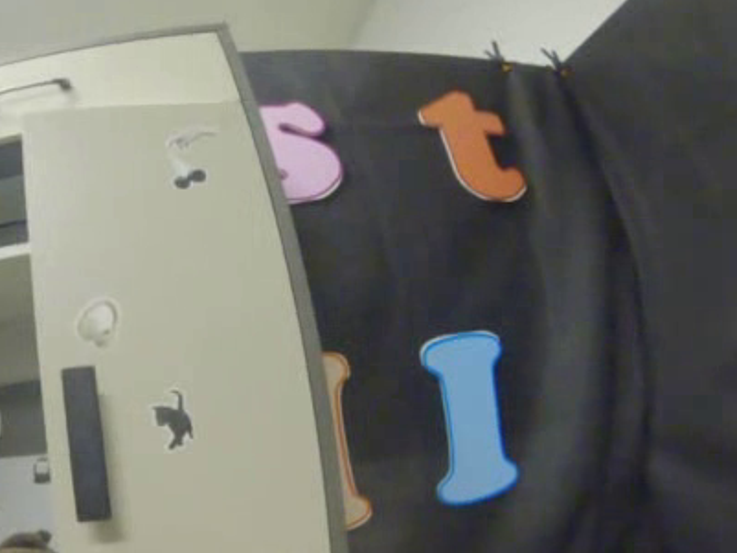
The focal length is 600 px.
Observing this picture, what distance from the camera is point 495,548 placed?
960 mm

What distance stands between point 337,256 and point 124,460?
25.70 inches

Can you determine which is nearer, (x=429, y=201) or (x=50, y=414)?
(x=50, y=414)

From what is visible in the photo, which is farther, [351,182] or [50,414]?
[351,182]

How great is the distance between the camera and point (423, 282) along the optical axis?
3.480ft

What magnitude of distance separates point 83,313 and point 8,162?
0.364 meters

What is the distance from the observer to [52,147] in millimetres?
498

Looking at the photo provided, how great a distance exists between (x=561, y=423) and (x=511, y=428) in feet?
0.376

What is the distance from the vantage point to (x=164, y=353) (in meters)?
0.489

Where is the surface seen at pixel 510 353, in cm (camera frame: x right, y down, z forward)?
(26.7, 14.3, 106.6)

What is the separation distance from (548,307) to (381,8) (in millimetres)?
1676

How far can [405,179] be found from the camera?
3.693ft

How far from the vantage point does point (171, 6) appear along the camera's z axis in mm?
2071

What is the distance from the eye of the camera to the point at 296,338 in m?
0.575

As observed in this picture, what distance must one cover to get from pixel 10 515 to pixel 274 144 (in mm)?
864

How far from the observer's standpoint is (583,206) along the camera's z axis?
1218 mm

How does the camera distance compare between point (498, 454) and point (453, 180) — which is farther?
point (453, 180)

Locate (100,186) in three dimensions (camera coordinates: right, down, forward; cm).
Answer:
(-24.4, -10.4, 51.3)

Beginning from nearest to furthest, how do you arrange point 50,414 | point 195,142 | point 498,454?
point 50,414, point 195,142, point 498,454

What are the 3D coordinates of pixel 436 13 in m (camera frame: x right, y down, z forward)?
(0.331, -0.995, 1.836)

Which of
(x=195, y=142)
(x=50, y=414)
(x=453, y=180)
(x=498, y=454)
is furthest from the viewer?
(x=453, y=180)

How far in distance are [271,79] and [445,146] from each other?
0.371m

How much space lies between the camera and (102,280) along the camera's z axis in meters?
0.478
